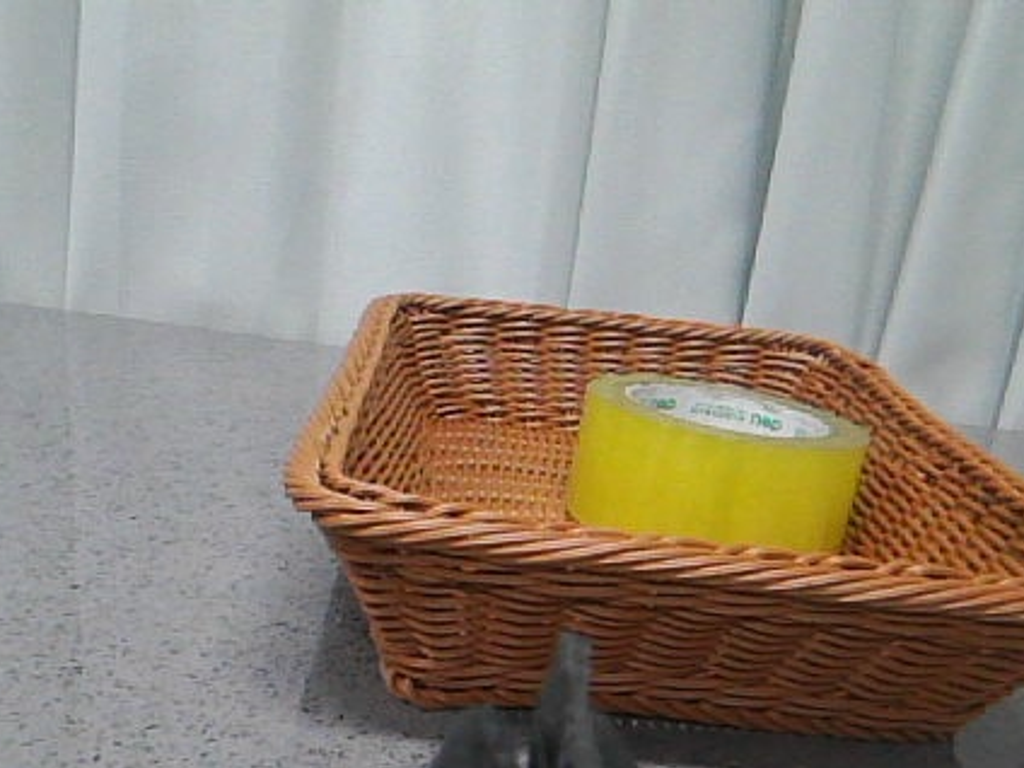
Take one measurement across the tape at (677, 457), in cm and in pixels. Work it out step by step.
Actual size ≈ 10.6 cm
Opposite edges: (577, 444), (859, 482)
Apparent size = √((859 - 577)² + (482 - 444)²) = 285 px
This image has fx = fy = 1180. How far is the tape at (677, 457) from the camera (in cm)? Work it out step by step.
Depth = focal length × actual size / apparent size = 1180 × 10.6 / 285 = 43.9 cm
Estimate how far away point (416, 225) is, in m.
0.757
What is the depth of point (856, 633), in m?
0.314
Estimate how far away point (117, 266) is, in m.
0.753
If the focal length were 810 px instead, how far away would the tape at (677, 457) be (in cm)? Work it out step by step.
Depth = focal length × actual size / apparent size = 810 × 10.6 / 285 = 30.1 cm
